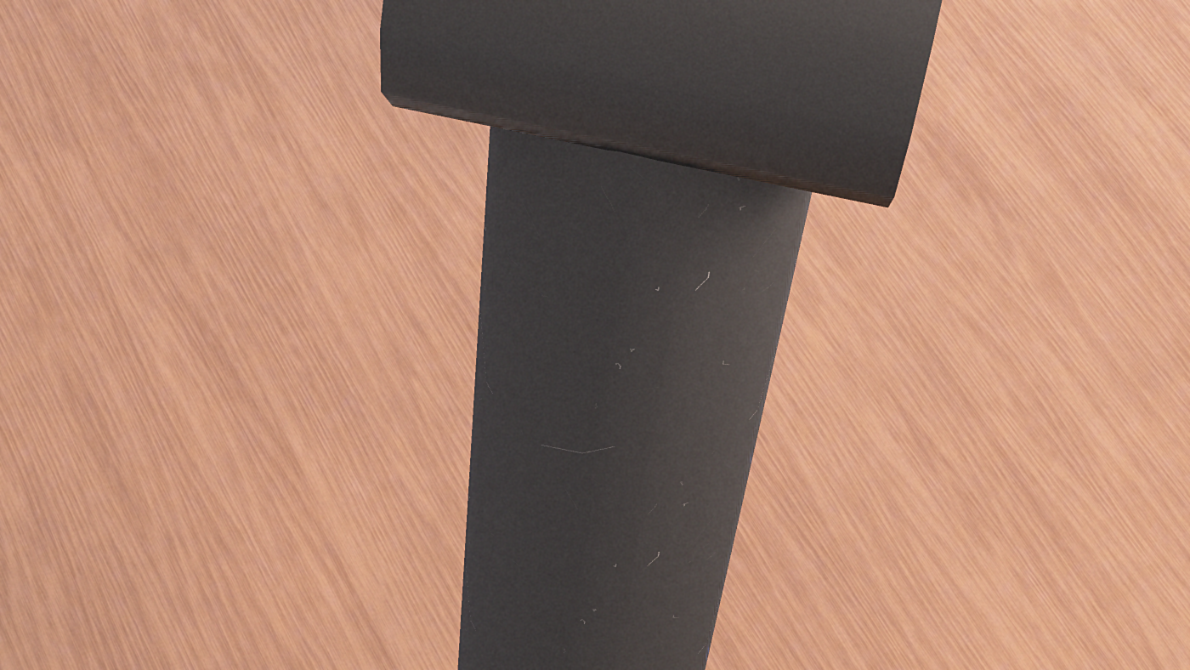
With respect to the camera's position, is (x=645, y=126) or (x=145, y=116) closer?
(x=645, y=126)

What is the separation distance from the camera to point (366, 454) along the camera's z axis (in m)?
1.395

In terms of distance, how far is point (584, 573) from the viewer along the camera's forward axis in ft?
2.720

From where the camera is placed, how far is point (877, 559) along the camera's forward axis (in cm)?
138.4

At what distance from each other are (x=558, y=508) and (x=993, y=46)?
880 mm

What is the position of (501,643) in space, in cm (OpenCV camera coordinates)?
(-2.8, 9.2, 89.0)

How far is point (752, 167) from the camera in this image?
634 mm

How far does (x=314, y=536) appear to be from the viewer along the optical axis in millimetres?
1360

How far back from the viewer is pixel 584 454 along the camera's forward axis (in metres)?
0.772

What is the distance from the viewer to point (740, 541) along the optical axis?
4.536 ft

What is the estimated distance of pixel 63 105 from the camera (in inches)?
60.12

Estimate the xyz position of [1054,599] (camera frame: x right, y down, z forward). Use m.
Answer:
(0.212, 0.122, 1.378)

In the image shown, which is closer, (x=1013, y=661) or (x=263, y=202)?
(x=1013, y=661)

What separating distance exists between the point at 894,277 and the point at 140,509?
40.2 centimetres

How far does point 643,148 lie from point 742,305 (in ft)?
0.295

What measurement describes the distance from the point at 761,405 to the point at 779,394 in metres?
0.644

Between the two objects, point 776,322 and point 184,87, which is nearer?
point 776,322

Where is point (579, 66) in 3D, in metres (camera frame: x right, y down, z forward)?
(-0.003, -0.055, 0.615)

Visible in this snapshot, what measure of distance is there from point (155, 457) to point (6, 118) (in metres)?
0.235

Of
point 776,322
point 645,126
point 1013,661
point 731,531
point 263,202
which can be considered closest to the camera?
point 645,126

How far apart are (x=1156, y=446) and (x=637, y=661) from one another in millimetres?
624

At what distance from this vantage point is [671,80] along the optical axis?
2.014ft

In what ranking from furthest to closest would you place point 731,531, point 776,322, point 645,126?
point 731,531 → point 776,322 → point 645,126
